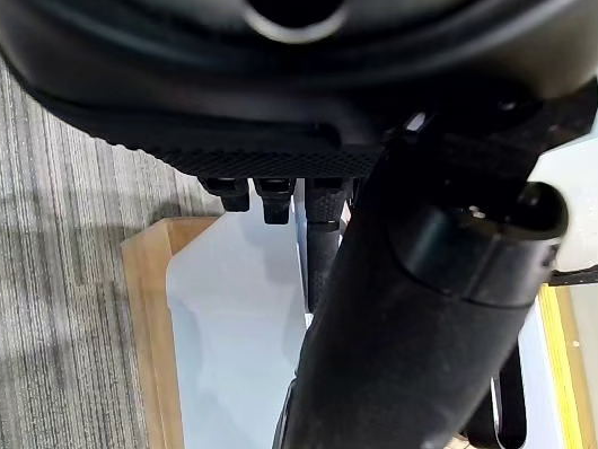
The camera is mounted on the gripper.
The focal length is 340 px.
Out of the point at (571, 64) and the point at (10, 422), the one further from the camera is the point at (10, 422).
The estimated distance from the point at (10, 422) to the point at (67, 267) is 20.2 centimetres.
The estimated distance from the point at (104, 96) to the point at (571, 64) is 7.3 centimetres.
